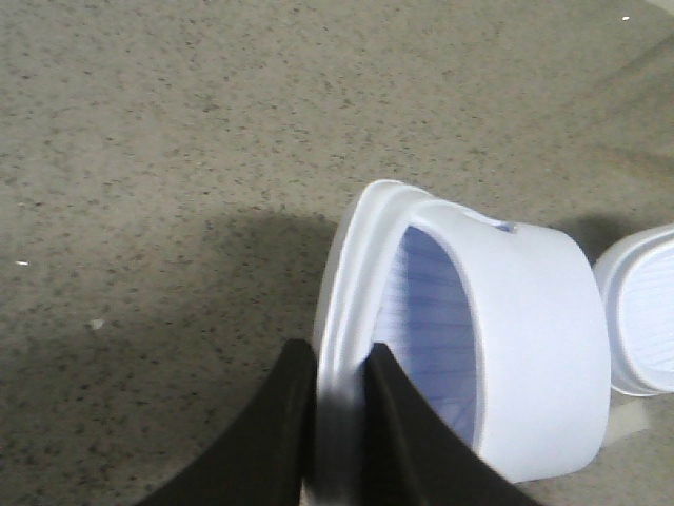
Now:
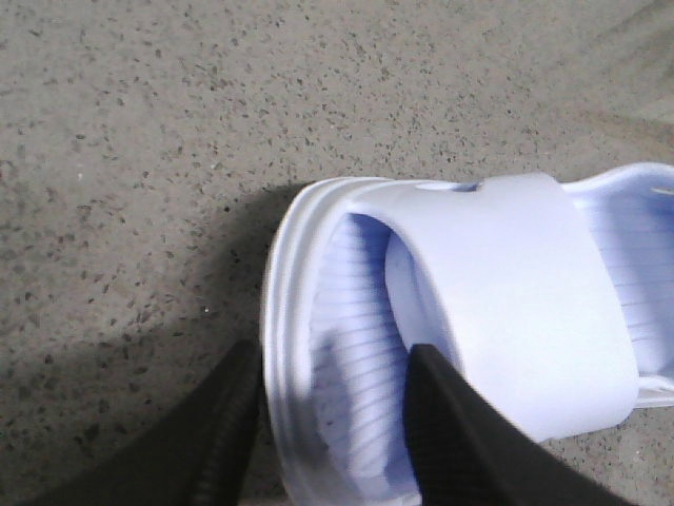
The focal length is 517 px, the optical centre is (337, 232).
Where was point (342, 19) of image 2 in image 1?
[316, 62]
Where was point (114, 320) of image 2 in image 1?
[124, 258]
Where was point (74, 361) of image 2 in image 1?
[96, 279]
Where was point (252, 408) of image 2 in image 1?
on the gripper
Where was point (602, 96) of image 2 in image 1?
[564, 125]
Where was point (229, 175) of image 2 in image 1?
[213, 170]
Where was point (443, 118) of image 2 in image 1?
[398, 138]
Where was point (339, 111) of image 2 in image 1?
[306, 129]
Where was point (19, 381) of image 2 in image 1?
[61, 287]
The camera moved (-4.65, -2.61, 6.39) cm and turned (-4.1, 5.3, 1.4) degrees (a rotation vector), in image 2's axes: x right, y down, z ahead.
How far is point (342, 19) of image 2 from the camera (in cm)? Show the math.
Match in image 1: (316, 62)
Lens distortion: small
Corrected for the turn = (316, 62) rotated by (4.1, -5.3, -1.4) degrees = (262, 19)
Parallax in x = 262 − 342 = -80 px
Pixels from centre = 262 − 337 = -75 px
Depth = (focal length × move right − pixels from centre × move ahead) / parallax = (517 × (-4.65) − (-75) × 6.39) / (-80) = (-2404.05 − (-479.25)) / (-80) = -1924.8 / (-80) = 24.1 cm
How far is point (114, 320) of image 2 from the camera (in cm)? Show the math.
Match in image 1: (124, 258)
Lens distortion: small
Corrected for the turn = (124, 258) rotated by (4.1, -5.3, -1.4) degrees = (66, 227)
Parallax in y = 227 − 320 = -93 px
Pixels from centre = 227 − 232 = -5 px
Depth = (focal length × move down − pixels from centre × move ahead) / parallax = (517 × (-2.61) − (-5) × 6.39) / (-93) = (-1349.37 − (-31.95)) / (-93) = -1317.42 / (-93) = 14.2 cm
